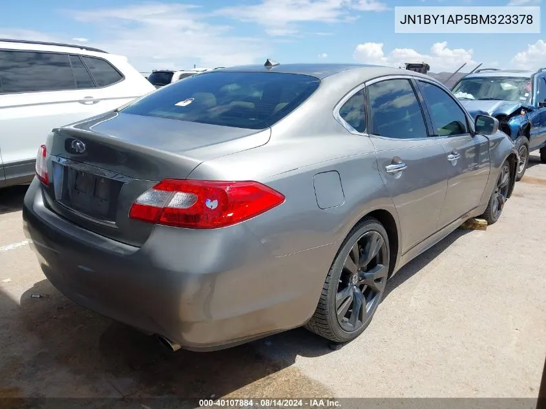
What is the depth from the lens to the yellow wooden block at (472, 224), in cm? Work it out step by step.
Edge pixels: (461, 225), (488, 225)
Real span parallel to the image plane ≈ 27.6 cm
Span in the image = 488 - 461 = 27 px
Focal length ≈ 470 px
Depth = focal length × real span / span in the image = 470 × 27.6 / 27 = 480.4 cm
